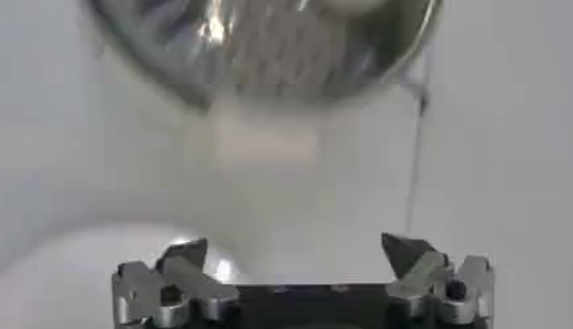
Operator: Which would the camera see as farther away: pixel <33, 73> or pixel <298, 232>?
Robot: Pixel <298, 232>
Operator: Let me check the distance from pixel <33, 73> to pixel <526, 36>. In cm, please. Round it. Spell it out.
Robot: Sixty-eight centimetres
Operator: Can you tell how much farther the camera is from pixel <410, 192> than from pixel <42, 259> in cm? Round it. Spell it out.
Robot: Twenty-one centimetres
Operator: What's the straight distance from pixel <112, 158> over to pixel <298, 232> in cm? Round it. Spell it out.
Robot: Twenty-three centimetres
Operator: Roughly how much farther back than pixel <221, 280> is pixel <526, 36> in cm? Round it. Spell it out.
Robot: Twenty centimetres
